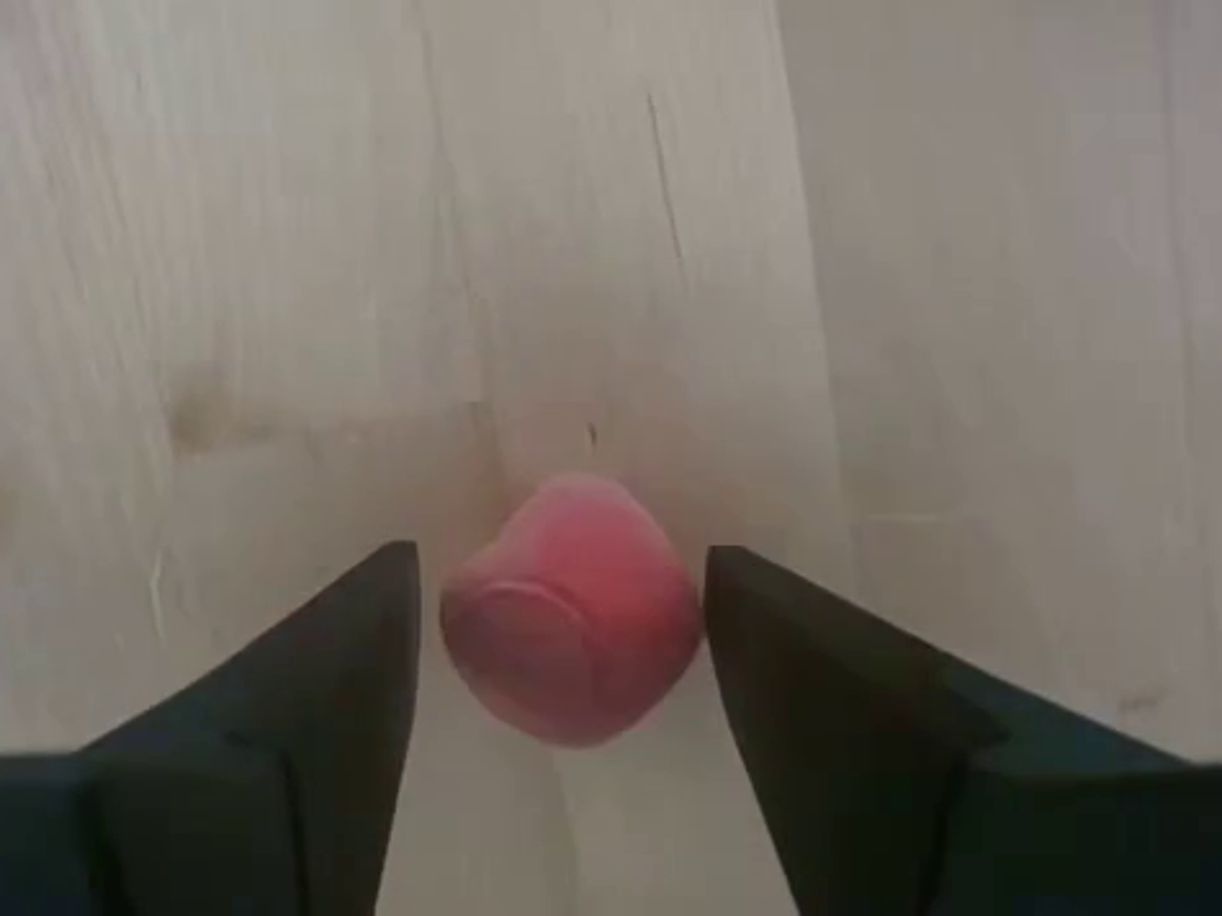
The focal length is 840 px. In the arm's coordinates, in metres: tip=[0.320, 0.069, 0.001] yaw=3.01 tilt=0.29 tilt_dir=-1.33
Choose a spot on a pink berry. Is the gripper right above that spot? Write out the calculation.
Pink berry: pixel (572, 611)
Spot straight below the gripper: (576, 589)
Error right in the image ≈ -0.001 m
Error up in the image ≈ 0.000 m
Image right, in the arm's axes = (cos(yaw), sin(yaw)) = (cos(3.01), sin(3.01)) = (-0.991, 0.131)
Image up, in the arm's axes = (-sin(yaw), cos(yaw)) = (-0.131, -0.991)
Move = error right × image right + error up × image up = -0.001 × (-0.991, 0.131) + 0.000 × (-0.131, -0.991) = (0.001, 0.000) m
Goal = tip + move = (0.320, 0.069) + (0.001, 0.000) = (0.321, 0.069) m
Length of the move = √(0.001² + 0.000²) = 0.001 m
Lined up (within 0.02 m)? 0.001 < 0.02, so yes
